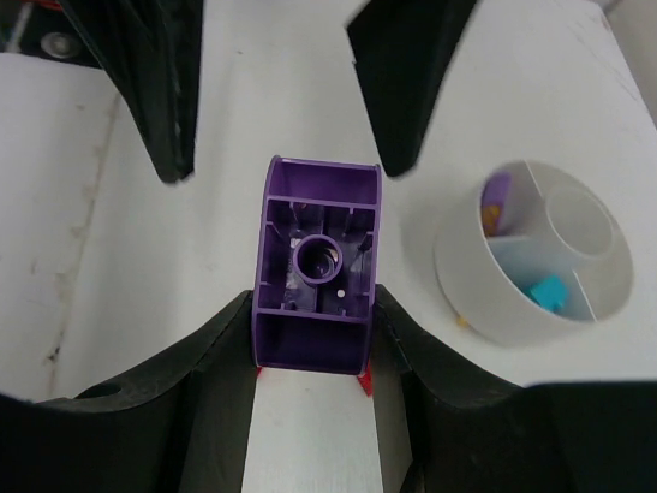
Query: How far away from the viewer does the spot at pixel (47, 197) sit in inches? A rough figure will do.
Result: 14 inches
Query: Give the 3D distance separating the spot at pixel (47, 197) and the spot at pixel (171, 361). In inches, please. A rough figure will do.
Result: 13 inches
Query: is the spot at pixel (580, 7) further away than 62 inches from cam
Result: no
